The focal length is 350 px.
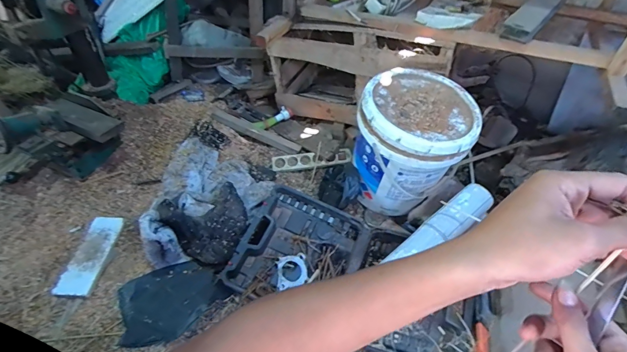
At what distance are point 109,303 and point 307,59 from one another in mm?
868

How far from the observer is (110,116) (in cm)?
102.1

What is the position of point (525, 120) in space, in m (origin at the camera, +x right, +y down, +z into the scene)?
(0.879, -0.228, 1.438)

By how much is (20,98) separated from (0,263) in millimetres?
743

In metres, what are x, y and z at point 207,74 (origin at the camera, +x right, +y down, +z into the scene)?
(-0.461, -0.443, 1.519)

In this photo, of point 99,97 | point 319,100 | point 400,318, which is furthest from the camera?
point 319,100

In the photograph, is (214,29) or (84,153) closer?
(84,153)

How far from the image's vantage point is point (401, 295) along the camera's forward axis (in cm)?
26.3

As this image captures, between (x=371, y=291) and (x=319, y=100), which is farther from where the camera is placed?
(x=319, y=100)

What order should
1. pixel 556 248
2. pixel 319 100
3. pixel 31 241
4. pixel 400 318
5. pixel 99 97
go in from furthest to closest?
pixel 319 100, pixel 99 97, pixel 31 241, pixel 400 318, pixel 556 248

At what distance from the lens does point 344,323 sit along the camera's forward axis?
0.920ft

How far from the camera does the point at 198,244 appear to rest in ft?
2.767

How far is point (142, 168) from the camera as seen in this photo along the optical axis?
1.086m

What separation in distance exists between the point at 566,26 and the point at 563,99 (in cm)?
26.5

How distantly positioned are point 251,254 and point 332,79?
38.33 inches

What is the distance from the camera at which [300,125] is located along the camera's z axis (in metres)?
1.324

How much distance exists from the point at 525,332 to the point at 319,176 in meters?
0.916

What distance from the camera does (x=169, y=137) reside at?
1.107 meters

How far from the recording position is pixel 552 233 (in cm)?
22.4

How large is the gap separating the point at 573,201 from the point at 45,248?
1.098 metres

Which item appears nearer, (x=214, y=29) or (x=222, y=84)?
(x=214, y=29)

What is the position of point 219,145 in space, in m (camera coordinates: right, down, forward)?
(-0.309, -0.100, 1.141)

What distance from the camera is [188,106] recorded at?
133.9cm
